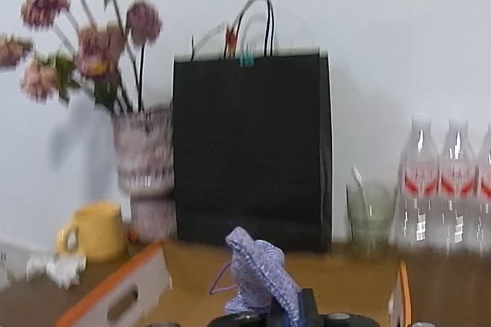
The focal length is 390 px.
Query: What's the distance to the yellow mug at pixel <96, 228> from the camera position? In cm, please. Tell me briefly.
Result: 61.0 cm from the camera.
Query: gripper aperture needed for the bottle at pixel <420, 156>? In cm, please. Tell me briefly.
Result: Around 6.3 cm across.
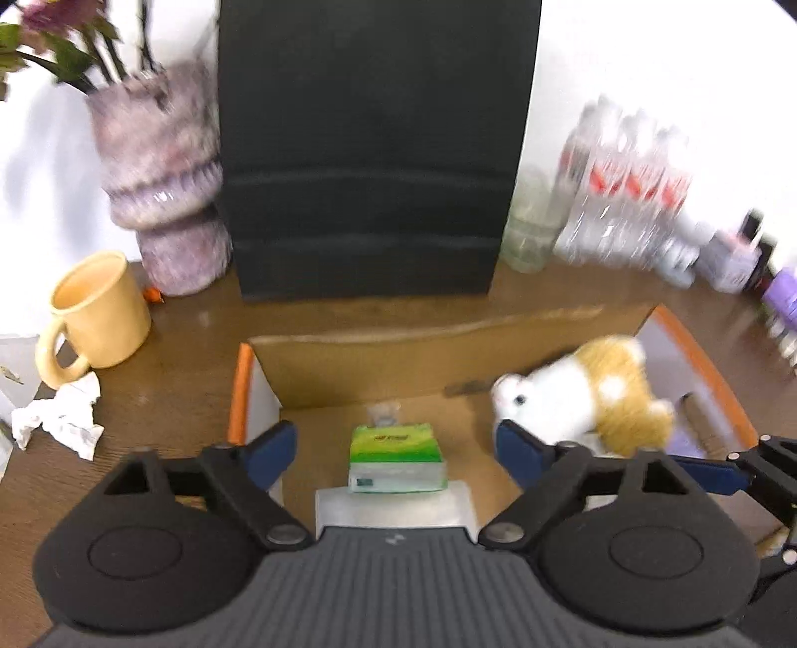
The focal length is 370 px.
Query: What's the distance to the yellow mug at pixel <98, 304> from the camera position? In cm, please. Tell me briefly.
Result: 24.1 cm from the camera.
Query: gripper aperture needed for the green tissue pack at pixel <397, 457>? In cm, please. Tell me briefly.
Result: Around 4.6 cm across.
